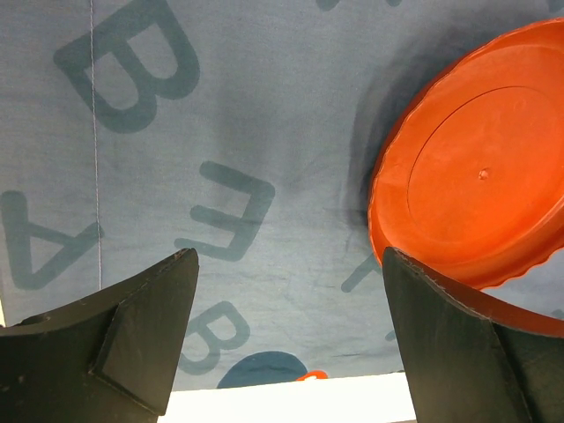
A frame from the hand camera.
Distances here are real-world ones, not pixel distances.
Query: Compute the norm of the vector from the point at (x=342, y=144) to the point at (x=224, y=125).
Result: 2.6 inches.
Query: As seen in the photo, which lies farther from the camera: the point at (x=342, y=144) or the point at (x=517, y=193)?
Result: The point at (x=517, y=193).
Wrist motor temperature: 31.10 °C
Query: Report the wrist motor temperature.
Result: The wrist motor temperature is 31.10 °C.
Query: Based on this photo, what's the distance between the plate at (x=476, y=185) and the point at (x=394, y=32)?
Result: 4.4 inches.
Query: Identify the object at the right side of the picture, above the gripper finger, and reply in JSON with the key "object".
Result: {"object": "orange plate"}
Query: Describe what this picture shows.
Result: A gripper's two dark fingers are over a grey cloth printed with darker letters, with an orange plastic plate lying on the right.
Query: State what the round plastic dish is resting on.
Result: Grey fabric printed with letters
